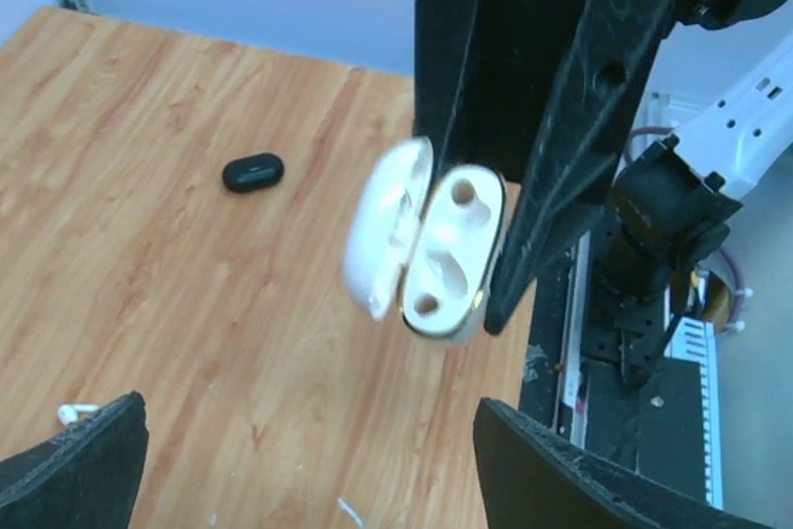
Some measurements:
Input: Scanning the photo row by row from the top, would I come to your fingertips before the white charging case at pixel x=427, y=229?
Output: No.
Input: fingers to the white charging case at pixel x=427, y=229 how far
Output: Right now, the white charging case at pixel x=427, y=229 is 6.7 cm from the gripper tips.
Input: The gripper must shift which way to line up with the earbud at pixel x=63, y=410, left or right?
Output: To reach the earbud at pixel x=63, y=410, the hand has to go left.
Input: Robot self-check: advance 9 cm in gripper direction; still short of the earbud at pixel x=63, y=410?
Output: Yes
